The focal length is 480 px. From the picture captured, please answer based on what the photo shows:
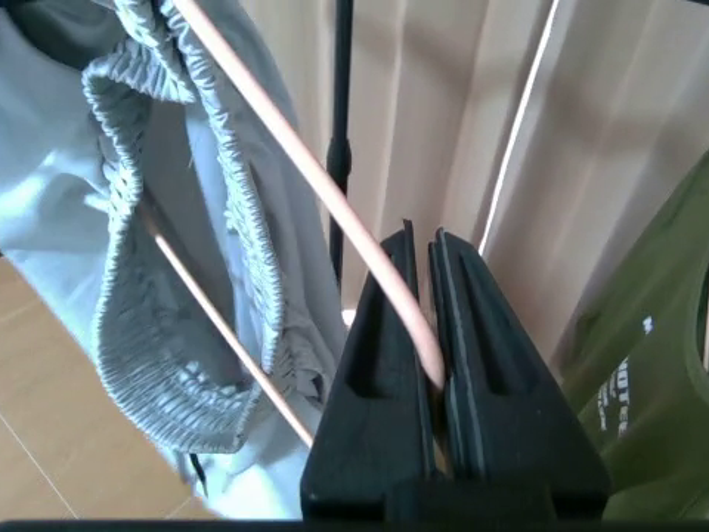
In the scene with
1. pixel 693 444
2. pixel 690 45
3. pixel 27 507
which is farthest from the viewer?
pixel 27 507

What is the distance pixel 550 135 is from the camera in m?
0.668

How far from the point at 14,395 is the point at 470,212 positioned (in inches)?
47.33

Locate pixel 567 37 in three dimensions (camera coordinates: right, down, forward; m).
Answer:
(0.263, -0.281, 0.570)

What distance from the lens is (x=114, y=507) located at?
42.02 inches

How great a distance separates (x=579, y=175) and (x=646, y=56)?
18.5 centimetres

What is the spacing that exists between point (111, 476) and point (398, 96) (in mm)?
1026

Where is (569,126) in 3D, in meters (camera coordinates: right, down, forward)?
(0.297, -0.193, 0.642)

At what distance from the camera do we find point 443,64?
0.693m

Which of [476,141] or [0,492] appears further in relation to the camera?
[0,492]

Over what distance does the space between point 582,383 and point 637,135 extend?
0.329 m

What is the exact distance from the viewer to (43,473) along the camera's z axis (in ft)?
3.669

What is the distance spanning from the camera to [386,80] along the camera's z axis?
772 millimetres

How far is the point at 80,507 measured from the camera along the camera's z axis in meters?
1.074

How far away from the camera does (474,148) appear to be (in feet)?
2.481

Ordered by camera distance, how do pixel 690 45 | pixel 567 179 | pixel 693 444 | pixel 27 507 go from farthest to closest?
1. pixel 27 507
2. pixel 567 179
3. pixel 690 45
4. pixel 693 444

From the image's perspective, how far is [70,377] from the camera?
127.0cm

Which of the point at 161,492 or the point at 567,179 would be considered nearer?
the point at 567,179

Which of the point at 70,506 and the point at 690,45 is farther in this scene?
the point at 70,506

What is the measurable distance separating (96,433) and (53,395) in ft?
0.564

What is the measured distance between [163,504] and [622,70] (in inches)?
46.38

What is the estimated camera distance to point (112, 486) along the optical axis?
109.4cm

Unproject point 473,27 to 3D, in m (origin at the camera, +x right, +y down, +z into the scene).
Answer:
(0.160, -0.321, 0.632)
